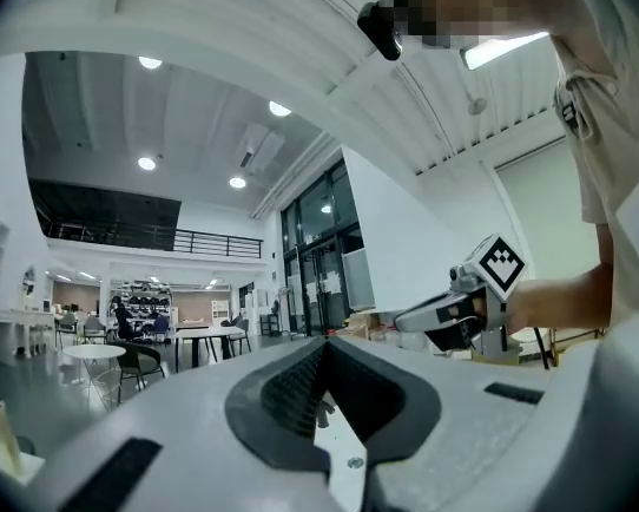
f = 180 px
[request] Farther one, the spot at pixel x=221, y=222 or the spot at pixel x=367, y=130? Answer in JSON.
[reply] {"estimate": "spot at pixel x=221, y=222"}
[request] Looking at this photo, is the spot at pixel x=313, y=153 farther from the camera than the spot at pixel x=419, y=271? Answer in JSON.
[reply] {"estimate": true}
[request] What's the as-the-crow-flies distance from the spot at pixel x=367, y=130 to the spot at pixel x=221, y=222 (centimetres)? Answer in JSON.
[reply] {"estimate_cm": 660}
